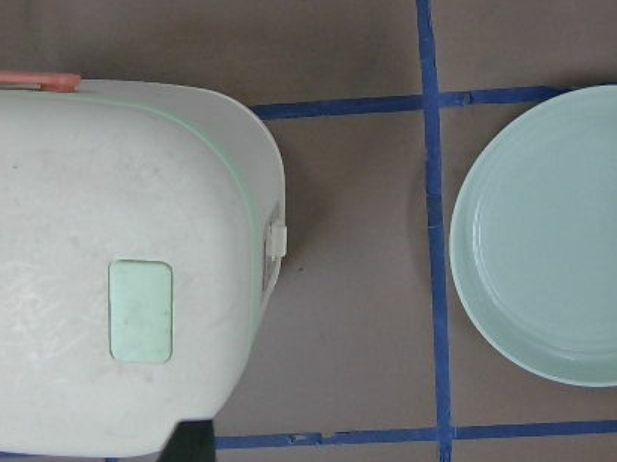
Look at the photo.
Would the left arm have the shorter reach to the pale green button @ <138, 284>, if arms stood at the photo's left and right edges? Answer: yes
Measuring x from the photo's centre, increasing to the left, is the green plate @ <610, 222>'s horizontal error negative or positive? Answer: negative
